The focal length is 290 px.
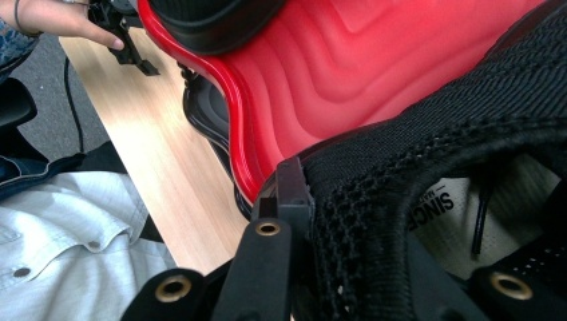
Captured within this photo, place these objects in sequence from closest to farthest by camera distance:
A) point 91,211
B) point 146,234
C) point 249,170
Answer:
point 249,170 < point 91,211 < point 146,234

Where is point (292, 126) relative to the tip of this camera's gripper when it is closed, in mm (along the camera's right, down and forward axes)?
(-1, -34, 121)

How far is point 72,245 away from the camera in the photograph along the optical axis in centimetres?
42.2

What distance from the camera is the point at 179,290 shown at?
2.20 inches

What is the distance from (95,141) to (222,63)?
1110 mm

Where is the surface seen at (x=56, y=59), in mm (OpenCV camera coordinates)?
(-911, -406, 1162)

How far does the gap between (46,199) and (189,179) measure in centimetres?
23.1

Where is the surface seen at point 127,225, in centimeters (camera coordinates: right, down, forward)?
(-26.0, 10.9, 48.4)

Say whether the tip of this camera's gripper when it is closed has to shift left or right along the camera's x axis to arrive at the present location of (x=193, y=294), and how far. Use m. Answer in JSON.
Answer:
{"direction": "left", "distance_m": 0.026}

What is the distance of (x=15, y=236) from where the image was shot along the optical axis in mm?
402

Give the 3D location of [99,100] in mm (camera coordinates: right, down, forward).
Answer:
(-340, -110, 535)

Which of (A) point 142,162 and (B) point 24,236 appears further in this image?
(A) point 142,162

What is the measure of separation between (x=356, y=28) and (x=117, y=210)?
51.5cm

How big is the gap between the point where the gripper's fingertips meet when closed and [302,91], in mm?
133

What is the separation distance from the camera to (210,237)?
50.6 cm

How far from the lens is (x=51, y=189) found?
19.78 inches

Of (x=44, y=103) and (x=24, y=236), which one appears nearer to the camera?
(x=24, y=236)

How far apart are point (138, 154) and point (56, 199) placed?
147 mm

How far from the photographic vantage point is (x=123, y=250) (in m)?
0.48

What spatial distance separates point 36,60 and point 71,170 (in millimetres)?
925

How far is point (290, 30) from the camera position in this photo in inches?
8.91

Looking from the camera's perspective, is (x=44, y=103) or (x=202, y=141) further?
(x=44, y=103)

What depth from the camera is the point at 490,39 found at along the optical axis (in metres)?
0.19

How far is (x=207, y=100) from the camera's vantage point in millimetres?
453

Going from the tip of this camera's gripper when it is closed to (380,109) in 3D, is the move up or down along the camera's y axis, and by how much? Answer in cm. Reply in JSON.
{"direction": "up", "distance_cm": 4.4}

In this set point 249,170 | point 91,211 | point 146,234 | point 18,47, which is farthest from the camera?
point 146,234

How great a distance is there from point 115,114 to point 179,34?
40.3cm
